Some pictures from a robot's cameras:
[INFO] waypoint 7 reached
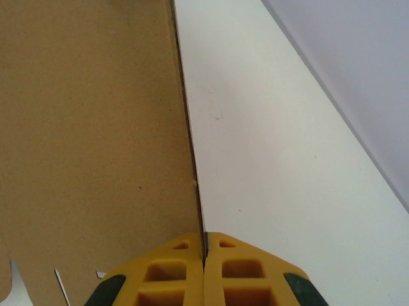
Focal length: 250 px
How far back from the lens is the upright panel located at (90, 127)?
10.5 cm.
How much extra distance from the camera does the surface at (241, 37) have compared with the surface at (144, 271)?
32.7 cm.
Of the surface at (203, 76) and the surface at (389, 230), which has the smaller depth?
The surface at (203, 76).
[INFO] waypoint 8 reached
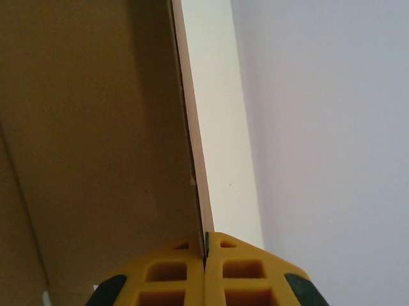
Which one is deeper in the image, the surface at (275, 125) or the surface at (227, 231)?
The surface at (275, 125).
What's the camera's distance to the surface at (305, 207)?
48.4 cm.
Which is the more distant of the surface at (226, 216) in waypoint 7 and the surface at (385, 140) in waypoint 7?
The surface at (385, 140) in waypoint 7.
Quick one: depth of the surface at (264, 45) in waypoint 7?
41.2 cm.
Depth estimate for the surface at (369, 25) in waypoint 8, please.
35.4 cm.
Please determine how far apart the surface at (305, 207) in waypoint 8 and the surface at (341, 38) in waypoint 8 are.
30.2 cm.
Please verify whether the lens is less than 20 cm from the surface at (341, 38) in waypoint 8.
No.
